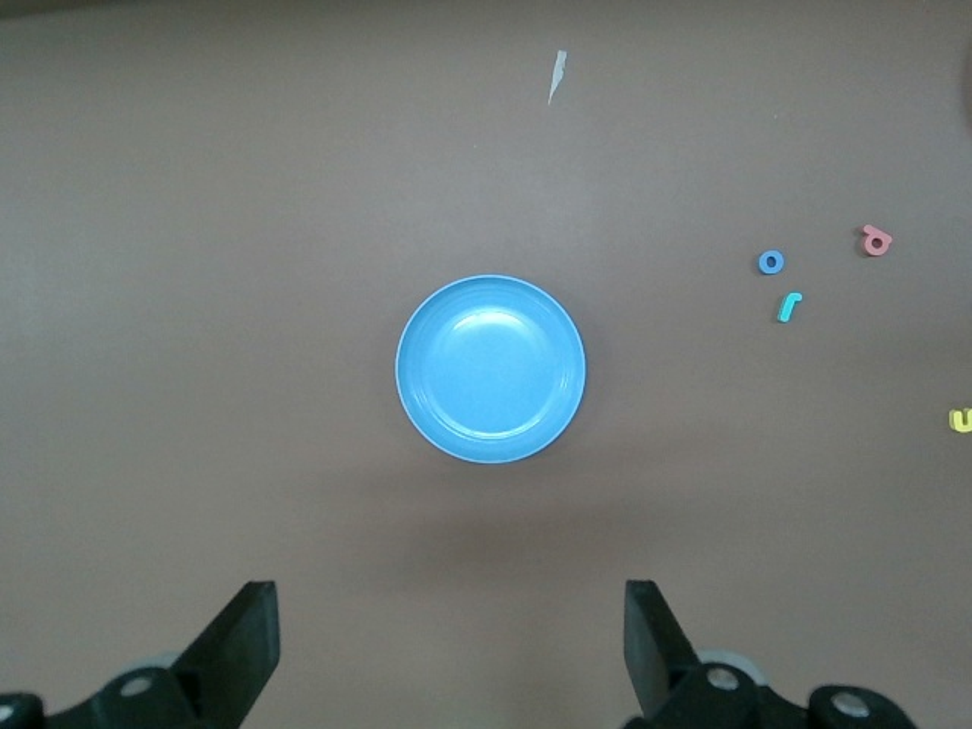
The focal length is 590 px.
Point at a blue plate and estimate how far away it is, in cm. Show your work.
Position in the image: (491, 368)
Opposite edges: (424, 302), (556, 435)
Apparent span = sqrt((556 - 424)^2 + (435 - 302)^2) = 187 px
True span ≈ 19.6 cm
Distance from the camera = focal length * true span / apparent span = 590 * 19.6 / 187 = 61.8 cm
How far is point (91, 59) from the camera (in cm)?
61.8
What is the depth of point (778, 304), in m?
0.618
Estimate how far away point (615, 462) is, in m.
0.640
